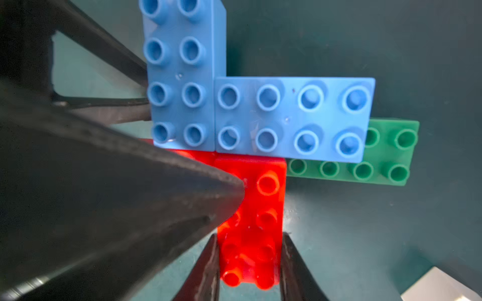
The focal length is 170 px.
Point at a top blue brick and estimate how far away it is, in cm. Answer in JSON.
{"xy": [285, 117], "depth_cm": 7.1}
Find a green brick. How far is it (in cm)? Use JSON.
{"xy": [392, 135], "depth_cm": 8.3}
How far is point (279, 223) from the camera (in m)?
0.080
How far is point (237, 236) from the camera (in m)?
0.082
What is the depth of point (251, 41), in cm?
10.7
